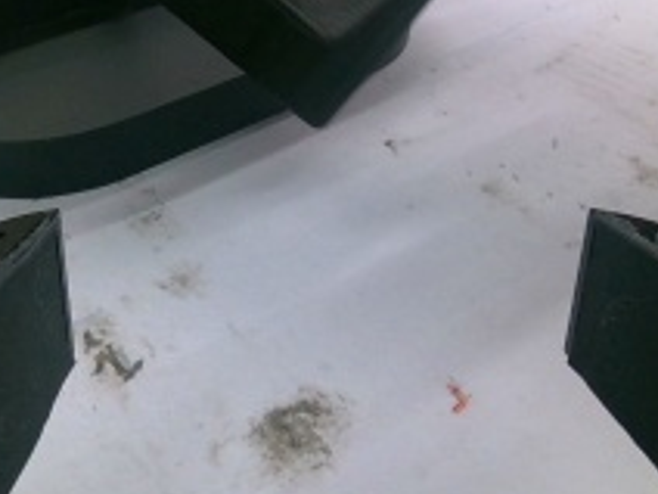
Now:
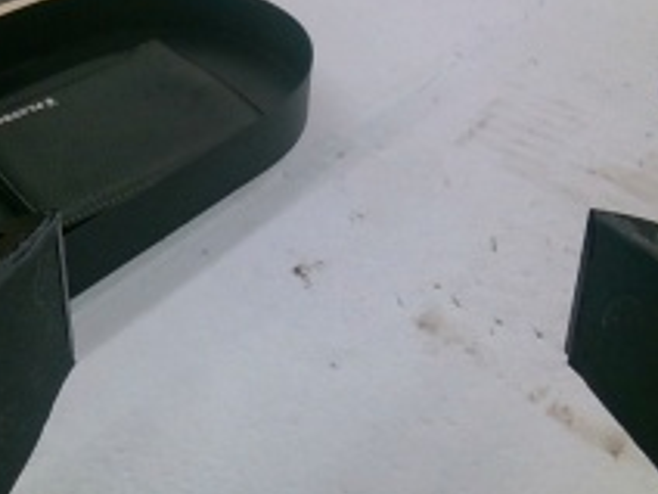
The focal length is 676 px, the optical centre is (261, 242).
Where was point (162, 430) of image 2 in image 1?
[273, 230]
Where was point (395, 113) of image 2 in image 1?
[484, 45]
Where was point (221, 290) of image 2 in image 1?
[325, 150]
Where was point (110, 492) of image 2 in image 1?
[232, 261]
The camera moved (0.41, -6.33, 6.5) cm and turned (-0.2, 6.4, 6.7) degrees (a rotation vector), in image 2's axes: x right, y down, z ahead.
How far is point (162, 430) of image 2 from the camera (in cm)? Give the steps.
Same point in image 1: (273, 230)
Lens distortion: small
Without the rotation = (273, 230) rotated by (0.2, -6.4, -6.7) degrees = (196, 231)
Shift in y = 231 - 430 = -199 px
Pixels from centre = 231 - 242 = -11 px
Depth = (focal length · move down - pixels from centre · move ahead) / shift = (676 · (-6.33) - (-11) · 6.5) / (-199) = (-4279.08 - (-71.5)) / (-199) = -4207.58 / (-199) = 21.1 cm
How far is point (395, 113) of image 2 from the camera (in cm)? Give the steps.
Same point in image 1: (484, 45)
Lens distortion: small
Without the rotation = (484, 45) rotated by (0.2, -6.4, -6.7) degrees = (380, 28)
Shift in y = 28 - 113 = -85 px
Pixels from centre = 28 - 242 = -214 px
Depth = (focal length · move down - pixels from centre · move ahead) / shift = (676 · (-6.33) - (-214) · 6.5) / (-85) = (-4279.08 - (-1391)) / (-85) = -2888.08 / (-85) = 34.0 cm
